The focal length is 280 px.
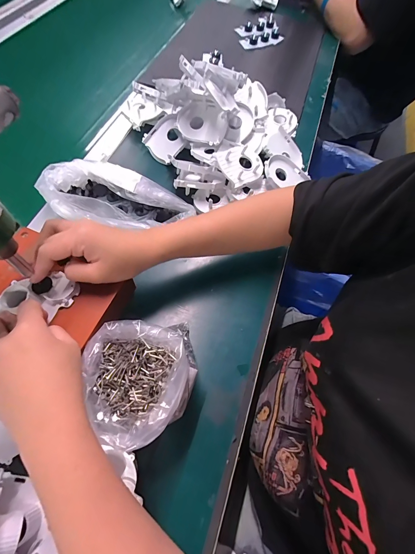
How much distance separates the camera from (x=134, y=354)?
10.89 inches

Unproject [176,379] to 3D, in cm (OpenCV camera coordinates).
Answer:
(-2.9, 9.4, 25.4)

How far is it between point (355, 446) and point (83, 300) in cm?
27.7

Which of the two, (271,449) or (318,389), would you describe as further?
(271,449)

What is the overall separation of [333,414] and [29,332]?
246 millimetres

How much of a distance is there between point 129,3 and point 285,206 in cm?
117.3

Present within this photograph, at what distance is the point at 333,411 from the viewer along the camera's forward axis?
0.691 feet

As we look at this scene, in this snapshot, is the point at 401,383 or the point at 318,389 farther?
the point at 318,389

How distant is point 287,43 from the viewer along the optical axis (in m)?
0.72

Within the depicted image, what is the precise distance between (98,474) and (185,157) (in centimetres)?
45.1

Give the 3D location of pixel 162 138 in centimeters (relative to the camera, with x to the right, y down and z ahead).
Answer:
(-8.0, -24.5, 48.9)

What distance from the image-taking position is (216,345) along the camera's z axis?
357mm

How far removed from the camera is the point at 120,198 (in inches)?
17.55

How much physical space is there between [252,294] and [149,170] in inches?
12.06

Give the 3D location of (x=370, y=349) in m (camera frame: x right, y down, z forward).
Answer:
(0.119, 0.053, 0.202)

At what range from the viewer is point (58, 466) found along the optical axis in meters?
0.19

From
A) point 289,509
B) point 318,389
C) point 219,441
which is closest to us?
point 318,389

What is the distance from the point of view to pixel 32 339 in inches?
8.62

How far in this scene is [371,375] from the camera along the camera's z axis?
0.646ft

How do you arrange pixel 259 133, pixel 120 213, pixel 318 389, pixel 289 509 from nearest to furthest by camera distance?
1. pixel 318 389
2. pixel 289 509
3. pixel 120 213
4. pixel 259 133

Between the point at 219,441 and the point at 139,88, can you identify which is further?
the point at 139,88

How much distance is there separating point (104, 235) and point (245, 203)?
0.17 meters

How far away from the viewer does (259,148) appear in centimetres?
46.5
